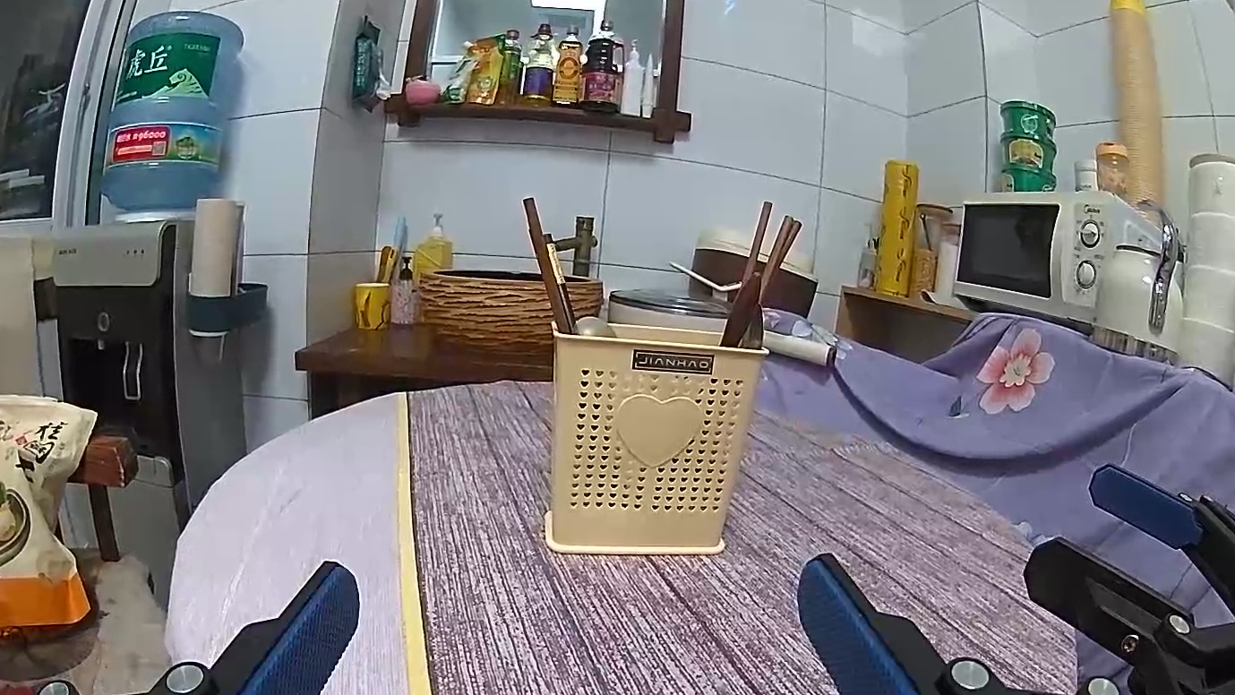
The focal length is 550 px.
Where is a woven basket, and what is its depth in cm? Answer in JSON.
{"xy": [510, 304], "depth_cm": 98.0}
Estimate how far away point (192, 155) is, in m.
0.739
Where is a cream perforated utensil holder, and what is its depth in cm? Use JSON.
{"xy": [653, 439], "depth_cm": 36.2}
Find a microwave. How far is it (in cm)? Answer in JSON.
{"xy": [1038, 251], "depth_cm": 75.9}
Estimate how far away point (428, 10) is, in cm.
115.1
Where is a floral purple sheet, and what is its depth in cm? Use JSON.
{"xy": [1029, 394], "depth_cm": 67.0}
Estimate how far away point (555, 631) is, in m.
0.296
